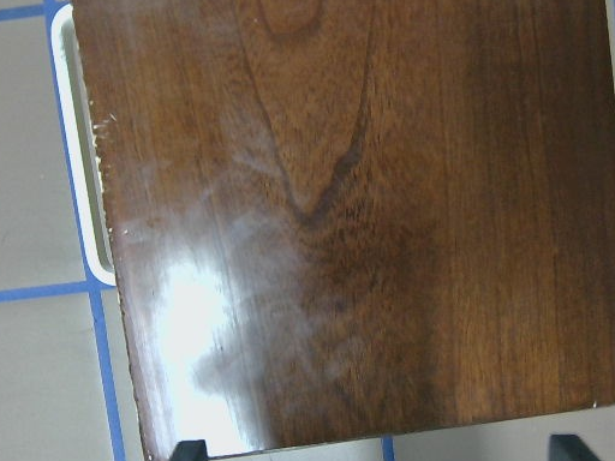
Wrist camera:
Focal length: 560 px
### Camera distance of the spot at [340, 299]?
27.9 centimetres.

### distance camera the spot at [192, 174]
27.8 centimetres.

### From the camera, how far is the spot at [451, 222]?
27.6 centimetres.

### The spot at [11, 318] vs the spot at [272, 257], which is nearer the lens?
The spot at [272, 257].

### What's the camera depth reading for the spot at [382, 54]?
27.4 centimetres.

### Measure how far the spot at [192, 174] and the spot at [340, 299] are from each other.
9.6 centimetres.

